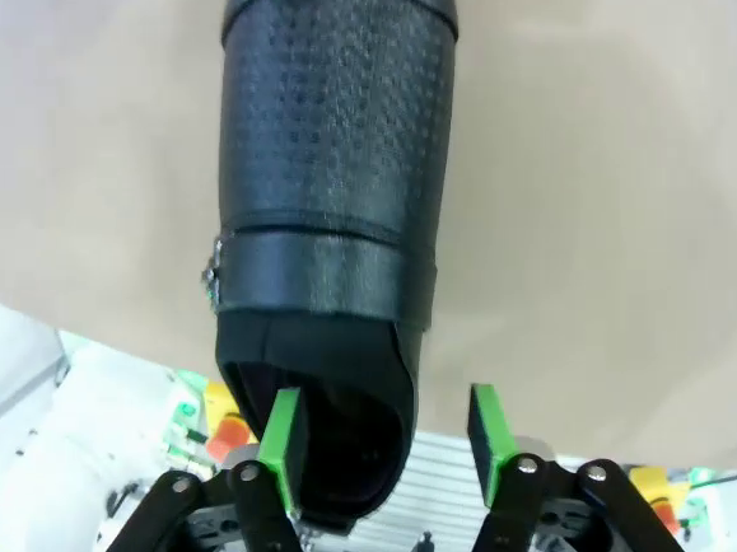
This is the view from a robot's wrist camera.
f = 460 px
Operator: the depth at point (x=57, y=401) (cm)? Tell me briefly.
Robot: Maybe 40.8 centimeters.
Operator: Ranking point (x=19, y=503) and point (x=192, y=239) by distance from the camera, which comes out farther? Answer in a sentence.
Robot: Point (x=19, y=503) is further.
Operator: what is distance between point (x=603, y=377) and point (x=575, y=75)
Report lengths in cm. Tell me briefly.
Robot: ~16.6 centimeters
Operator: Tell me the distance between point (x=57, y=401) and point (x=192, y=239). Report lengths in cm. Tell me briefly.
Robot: Just about 33.6 centimeters.
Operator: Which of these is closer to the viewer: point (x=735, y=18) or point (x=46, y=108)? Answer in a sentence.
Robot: Point (x=735, y=18) is in front.
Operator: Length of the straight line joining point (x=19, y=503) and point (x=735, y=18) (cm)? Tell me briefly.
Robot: Around 60.2 centimeters, point to point.
